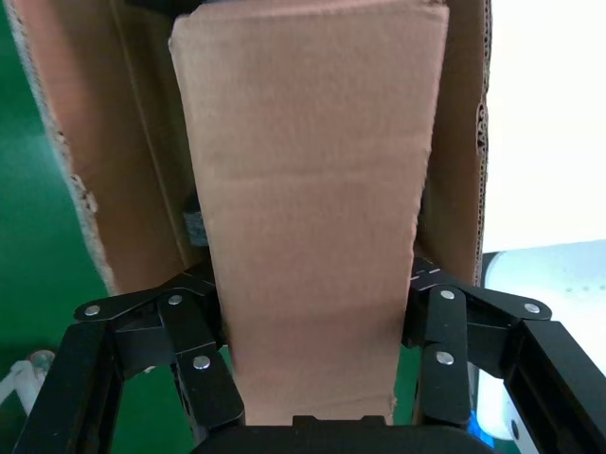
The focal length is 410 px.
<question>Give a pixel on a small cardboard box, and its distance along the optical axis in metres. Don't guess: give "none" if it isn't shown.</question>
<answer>(x=311, y=188), 0.107 m</answer>
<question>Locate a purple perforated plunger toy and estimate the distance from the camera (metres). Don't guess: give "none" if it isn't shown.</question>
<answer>none</answer>
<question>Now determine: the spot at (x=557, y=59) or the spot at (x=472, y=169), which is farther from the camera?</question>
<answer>spot at (x=557, y=59)</answer>
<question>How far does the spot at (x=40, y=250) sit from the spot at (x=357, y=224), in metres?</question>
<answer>1.290</answer>
